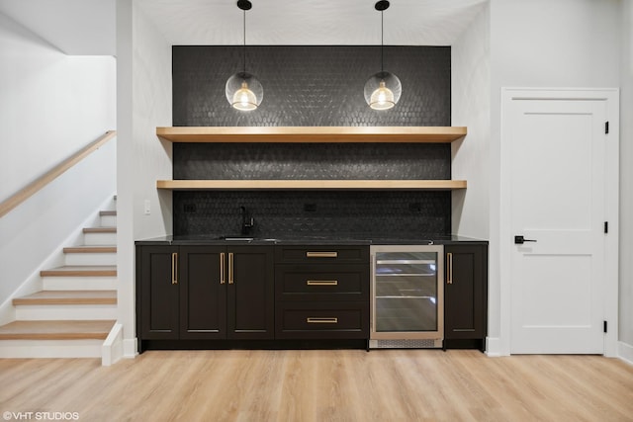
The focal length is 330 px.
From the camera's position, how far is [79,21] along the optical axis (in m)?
3.33

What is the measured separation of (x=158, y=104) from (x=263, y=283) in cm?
212

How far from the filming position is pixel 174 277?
2.96 m

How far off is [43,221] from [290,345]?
119 inches

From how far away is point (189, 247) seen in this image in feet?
9.73

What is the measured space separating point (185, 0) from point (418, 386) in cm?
372

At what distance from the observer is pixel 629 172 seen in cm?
283

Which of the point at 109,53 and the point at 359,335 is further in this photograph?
the point at 109,53

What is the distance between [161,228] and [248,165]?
3.72 ft

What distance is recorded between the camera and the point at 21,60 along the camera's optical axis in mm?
3436

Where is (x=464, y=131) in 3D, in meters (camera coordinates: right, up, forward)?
(1.48, 0.79, 3.31)

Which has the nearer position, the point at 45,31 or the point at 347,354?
the point at 347,354

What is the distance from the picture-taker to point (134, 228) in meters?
2.90

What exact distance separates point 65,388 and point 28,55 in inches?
134

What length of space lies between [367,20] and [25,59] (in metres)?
3.58

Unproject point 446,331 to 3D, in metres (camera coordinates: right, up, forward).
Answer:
(1.17, -1.09, 2.98)

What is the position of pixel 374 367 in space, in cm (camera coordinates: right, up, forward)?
(47, -127, 269)

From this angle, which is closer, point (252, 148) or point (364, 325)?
point (364, 325)

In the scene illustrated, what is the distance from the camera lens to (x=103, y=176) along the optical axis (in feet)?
15.7

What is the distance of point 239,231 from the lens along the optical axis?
146 inches

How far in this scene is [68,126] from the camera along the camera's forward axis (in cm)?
412
